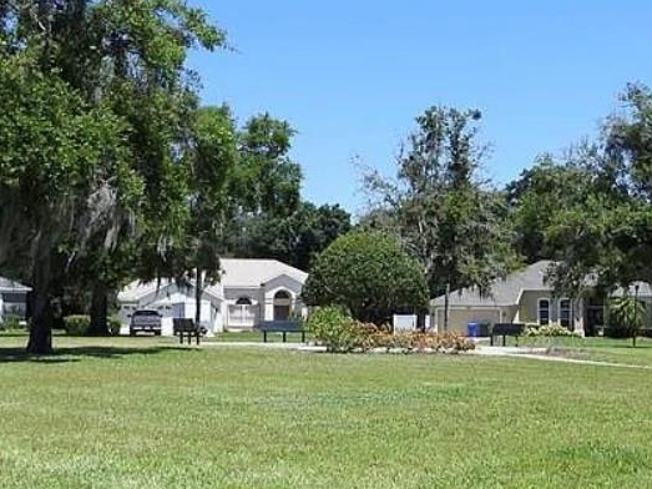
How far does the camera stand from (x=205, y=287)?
68592 millimetres

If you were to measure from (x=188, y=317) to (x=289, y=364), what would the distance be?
1765 inches

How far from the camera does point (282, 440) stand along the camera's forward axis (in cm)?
1103

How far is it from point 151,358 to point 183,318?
131 feet

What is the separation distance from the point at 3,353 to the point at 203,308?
41.9 metres

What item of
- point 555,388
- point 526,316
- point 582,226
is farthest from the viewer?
point 526,316

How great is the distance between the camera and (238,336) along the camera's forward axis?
54.9 metres

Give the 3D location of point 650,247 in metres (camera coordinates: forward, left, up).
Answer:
(44.34, -14.06, -0.13)

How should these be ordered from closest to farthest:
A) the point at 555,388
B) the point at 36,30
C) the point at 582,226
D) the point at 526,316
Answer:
1. the point at 555,388
2. the point at 36,30
3. the point at 582,226
4. the point at 526,316

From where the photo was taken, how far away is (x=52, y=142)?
24068 mm

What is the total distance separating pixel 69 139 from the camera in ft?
79.2

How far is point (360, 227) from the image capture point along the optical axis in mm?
54193

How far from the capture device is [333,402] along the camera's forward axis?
15282 millimetres

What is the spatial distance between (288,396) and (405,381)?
13.4ft

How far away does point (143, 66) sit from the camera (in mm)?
27815

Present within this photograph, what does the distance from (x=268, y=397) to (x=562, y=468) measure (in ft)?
25.7

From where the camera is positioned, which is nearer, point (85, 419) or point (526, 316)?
point (85, 419)

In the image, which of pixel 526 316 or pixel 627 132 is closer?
pixel 627 132

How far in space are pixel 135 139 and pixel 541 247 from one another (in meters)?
48.9

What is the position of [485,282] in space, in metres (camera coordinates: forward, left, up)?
(51.83, -7.99, -1.90)

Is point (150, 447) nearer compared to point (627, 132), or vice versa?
point (150, 447)

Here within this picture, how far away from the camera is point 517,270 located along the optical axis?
59.6 m

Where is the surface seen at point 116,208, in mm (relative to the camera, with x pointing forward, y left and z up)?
(28271, 5380, 913)
